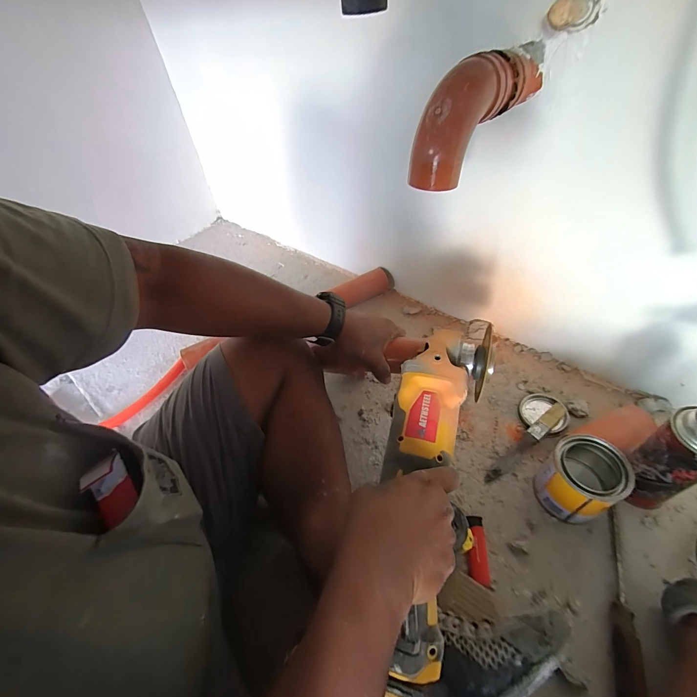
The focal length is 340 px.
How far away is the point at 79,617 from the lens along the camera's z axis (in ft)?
0.613

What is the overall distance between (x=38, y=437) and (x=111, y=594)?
0.347 feet

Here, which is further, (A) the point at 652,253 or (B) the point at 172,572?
(A) the point at 652,253

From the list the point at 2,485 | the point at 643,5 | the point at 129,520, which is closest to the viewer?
the point at 2,485

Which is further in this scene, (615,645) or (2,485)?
(615,645)

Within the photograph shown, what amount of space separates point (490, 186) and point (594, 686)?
644mm

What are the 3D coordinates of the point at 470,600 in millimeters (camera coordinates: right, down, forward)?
(149, 308, 416)

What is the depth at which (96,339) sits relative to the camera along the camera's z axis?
0.901 feet

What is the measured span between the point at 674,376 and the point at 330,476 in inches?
21.01

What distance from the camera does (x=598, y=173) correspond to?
0.453m

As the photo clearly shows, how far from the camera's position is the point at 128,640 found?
21.2 cm

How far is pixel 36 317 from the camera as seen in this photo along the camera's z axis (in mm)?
228

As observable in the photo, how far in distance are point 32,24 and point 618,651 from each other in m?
1.304

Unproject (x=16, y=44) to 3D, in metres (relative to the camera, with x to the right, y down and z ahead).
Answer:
(-0.607, -0.555, 0.623)

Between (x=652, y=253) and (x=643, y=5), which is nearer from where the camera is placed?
(x=643, y=5)

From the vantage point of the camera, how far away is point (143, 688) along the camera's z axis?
21.1cm

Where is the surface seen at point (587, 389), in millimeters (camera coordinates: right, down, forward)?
(419, 72, 598)

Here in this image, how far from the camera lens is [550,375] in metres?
0.622

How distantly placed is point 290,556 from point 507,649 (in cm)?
28.5

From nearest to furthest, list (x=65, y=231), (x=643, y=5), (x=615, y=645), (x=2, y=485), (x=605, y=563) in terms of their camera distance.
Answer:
(x=2, y=485) → (x=65, y=231) → (x=643, y=5) → (x=615, y=645) → (x=605, y=563)

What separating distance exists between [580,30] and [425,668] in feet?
2.021

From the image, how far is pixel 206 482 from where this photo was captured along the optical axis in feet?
1.351

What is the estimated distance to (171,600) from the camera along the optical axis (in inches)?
9.88
